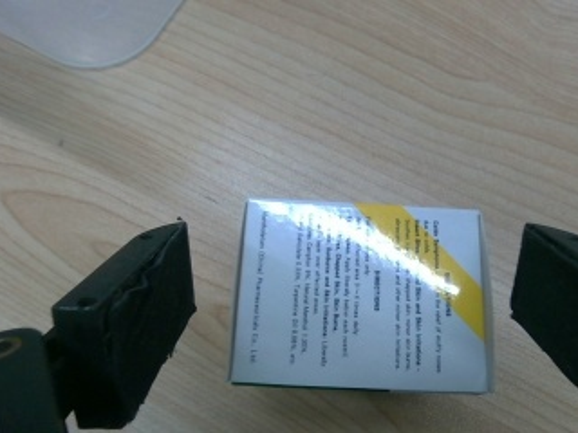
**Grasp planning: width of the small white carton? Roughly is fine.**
6 cm.

